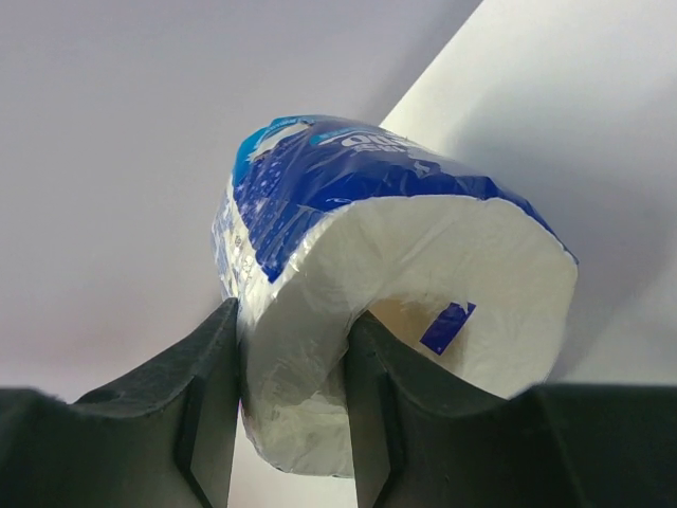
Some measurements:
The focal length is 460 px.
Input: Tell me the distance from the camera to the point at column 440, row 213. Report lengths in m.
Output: The camera is 0.118 m from the point at column 440, row 213.
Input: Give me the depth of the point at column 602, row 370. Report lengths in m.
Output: About 0.165 m.
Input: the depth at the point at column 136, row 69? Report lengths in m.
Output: I'd say 0.240 m.
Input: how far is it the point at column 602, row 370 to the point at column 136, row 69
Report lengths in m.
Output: 0.256 m
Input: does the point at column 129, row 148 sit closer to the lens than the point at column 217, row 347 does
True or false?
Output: False
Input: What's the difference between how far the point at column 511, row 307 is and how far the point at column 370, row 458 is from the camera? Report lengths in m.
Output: Around 0.047 m, I think.
